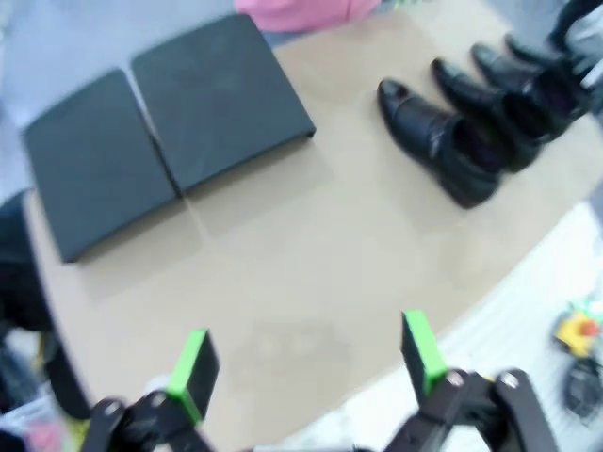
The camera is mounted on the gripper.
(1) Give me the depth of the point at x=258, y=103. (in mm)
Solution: 472
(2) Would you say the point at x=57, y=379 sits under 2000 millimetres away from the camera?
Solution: yes
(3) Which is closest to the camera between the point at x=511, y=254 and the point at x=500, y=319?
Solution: point at x=511, y=254
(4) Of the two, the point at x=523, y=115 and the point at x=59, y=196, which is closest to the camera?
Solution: point at x=59, y=196
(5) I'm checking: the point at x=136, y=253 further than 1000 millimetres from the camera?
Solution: no
